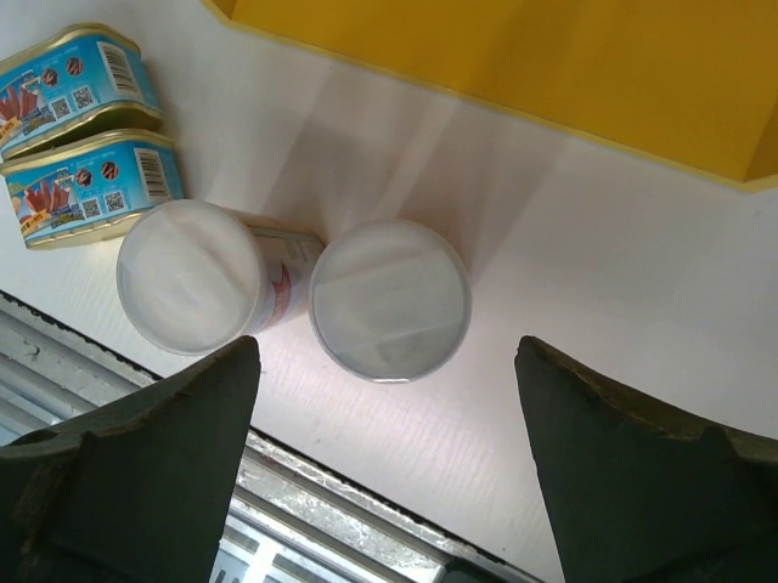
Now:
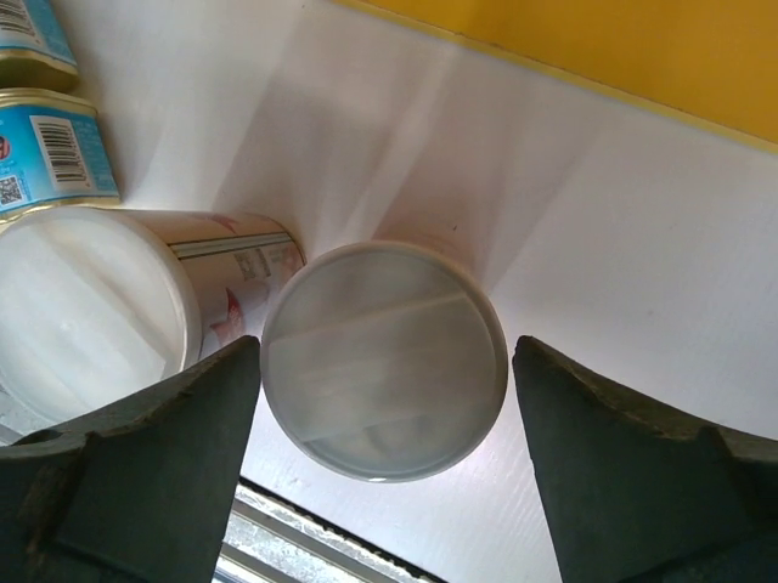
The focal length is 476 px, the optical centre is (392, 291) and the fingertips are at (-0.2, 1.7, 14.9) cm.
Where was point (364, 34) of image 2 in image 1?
[377, 88]
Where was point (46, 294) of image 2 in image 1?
[168, 257]
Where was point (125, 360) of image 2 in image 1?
[219, 302]
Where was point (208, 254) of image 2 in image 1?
[269, 237]
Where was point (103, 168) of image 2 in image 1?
[177, 187]
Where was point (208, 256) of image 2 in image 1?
[270, 238]
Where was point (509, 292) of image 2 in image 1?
[493, 279]
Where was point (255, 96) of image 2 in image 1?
[294, 134]
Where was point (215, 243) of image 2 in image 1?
[273, 231]
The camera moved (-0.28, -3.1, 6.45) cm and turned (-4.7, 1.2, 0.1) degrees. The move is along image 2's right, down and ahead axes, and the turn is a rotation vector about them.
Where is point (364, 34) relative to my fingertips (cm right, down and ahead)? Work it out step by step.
In image 1: (377, 88)
Lens distortion: small
With the camera's turn undone = (377, 88) rotated by (4.7, -1.2, -0.1) degrees = (366, 40)
Parallax in y = 40 - 34 = 6 px, too small to triangulate
Estimated depth ~ 22.6 cm
Right of the camera = (x - centre x) * depth / focal length = (364 - 392) * 22.6 / 476 = -1.3 cm
Down from the camera = (y - centre y) * depth / focal length = (34 - 291) * 22.6 / 476 = -12.2 cm
Offset = (right, down, depth) - fingertips = (-1.3, -12.2, 22.6) - (-0.2, 1.7, 14.9) = (-1.1, -13.9, 7.7) cm
Would closing now pinch that exact spot? no
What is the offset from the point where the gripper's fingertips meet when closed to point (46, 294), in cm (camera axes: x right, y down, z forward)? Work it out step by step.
In image 1: (168, 257)
Lens distortion: small
With the camera's turn undone = (168, 257) rotated by (4.7, -1.2, -0.1) degrees = (153, 217)
Parallax in x = 153 - 46 = 107 px
Pixels from centre = 153 - 392 = -239 px
Depth = (focal length * move right - pixels from centre * move ahead) / parallax = (476 * (-0.28) - (-239) * 6.45) / 107 = (-133.28 - (-1541.55)) / 107 = 1408.27 / 107 = 13.2 cm
Right of the camera = (x - centre x) * depth / focal length = (46 - 392) * 13.2 / 476 = -9.6 cm
Down from the camera = (y - centre y) * depth / focal length = (294 - 291) * 13.2 / 476 = 0.1 cm
Offset = (right, down, depth) - fingertips = (-9.6, 0.1, 13.2) - (-0.2, 1.7, 14.9) = (-9.4, -1.6, -1.7) cm
Would closing now pinch that exact spot? no
